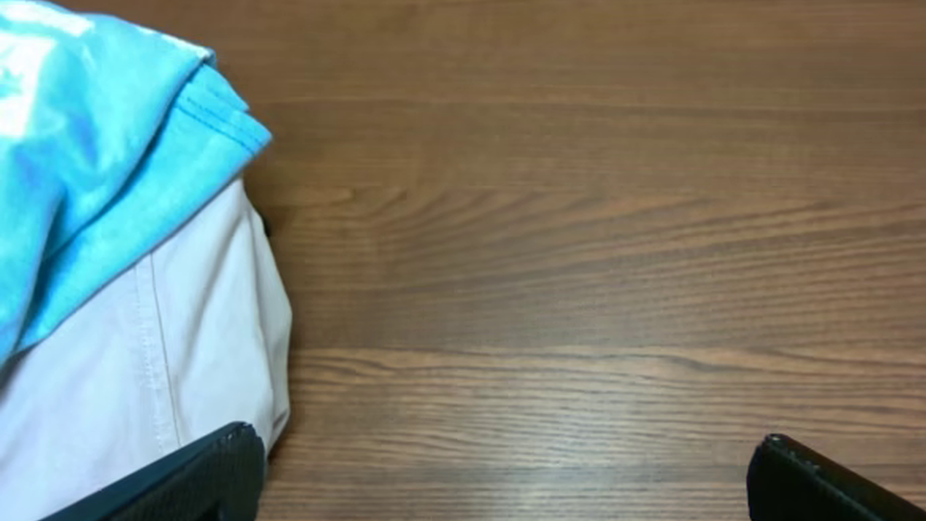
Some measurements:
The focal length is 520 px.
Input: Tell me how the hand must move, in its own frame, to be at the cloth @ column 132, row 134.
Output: 18.1 centimeters to the left, 2.3 centimeters up and 17.8 centimeters forward, relative to the hand.
